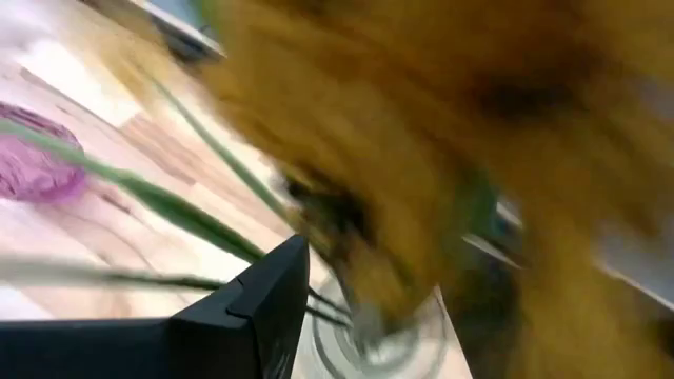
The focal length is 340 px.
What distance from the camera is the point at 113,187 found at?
27.4 cm

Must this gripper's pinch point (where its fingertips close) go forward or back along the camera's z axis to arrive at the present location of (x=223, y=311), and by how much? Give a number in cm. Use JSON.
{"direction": "back", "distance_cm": 4.9}

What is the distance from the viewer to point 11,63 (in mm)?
317

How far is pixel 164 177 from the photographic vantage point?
0.934ft

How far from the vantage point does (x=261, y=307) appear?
6.2 centimetres

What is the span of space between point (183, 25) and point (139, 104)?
4.11 inches

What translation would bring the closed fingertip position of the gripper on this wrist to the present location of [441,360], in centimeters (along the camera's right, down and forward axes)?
(6.3, 10.6, 13.8)

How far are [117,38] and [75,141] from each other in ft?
0.49

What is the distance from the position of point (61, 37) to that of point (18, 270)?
9.49 inches

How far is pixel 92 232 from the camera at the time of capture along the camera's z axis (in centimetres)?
25.5

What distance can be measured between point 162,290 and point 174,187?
8.4 cm

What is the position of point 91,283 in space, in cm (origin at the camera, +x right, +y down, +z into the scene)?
(-17.7, 6.6, 23.8)

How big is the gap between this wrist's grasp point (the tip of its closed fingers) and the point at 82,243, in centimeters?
24.7

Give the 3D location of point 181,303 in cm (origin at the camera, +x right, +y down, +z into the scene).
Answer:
(-11.3, 8.1, 24.1)

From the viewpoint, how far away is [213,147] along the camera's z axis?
30.5 cm

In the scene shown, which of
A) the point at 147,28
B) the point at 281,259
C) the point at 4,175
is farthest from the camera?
the point at 147,28

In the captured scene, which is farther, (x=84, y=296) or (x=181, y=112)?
(x=181, y=112)

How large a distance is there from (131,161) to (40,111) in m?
0.10

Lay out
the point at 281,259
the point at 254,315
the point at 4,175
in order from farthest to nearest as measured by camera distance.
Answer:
1. the point at 4,175
2. the point at 281,259
3. the point at 254,315

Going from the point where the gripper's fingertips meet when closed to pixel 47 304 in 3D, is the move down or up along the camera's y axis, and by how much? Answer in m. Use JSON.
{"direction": "down", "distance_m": 0.059}

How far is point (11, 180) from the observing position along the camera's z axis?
22.1cm

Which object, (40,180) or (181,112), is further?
(181,112)

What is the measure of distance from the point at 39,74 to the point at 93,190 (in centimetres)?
14.3

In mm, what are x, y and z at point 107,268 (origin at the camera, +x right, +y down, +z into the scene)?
(-169, 57, 244)

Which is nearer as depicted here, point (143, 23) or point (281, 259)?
point (281, 259)

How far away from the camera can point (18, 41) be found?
33.0 cm

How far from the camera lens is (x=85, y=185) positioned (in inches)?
10.67
